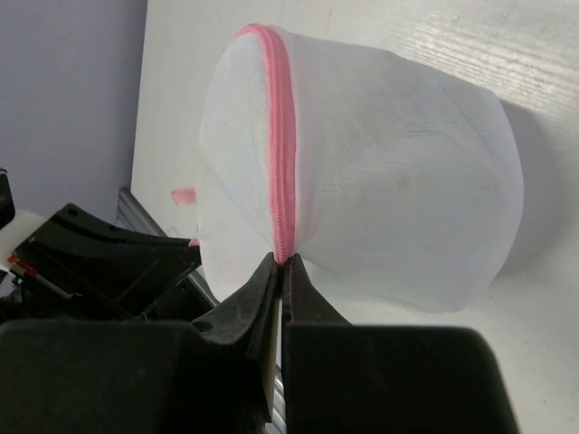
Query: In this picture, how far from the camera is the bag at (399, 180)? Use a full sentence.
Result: From where the picture was taken, the bag at (399, 180) is about 174 millimetres away.
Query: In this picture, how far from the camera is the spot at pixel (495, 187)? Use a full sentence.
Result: From where the picture was taken, the spot at pixel (495, 187) is about 203 millimetres away.
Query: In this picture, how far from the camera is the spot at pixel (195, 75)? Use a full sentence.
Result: From where the picture was taken, the spot at pixel (195, 75) is about 476 millimetres away.
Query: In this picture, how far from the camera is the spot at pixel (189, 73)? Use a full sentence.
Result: From where the picture was taken, the spot at pixel (189, 73) is about 487 millimetres away.
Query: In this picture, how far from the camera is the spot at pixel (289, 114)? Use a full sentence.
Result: From where the picture was taken, the spot at pixel (289, 114) is about 139 millimetres away.
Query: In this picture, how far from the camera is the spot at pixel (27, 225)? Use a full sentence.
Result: From where the picture was taken, the spot at pixel (27, 225) is about 269 millimetres away.
